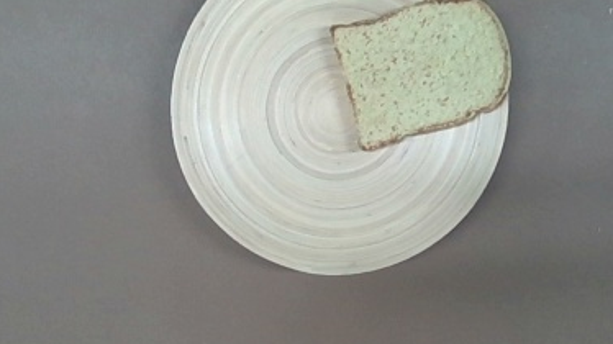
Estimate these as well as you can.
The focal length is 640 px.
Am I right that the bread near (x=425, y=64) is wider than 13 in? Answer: Nope
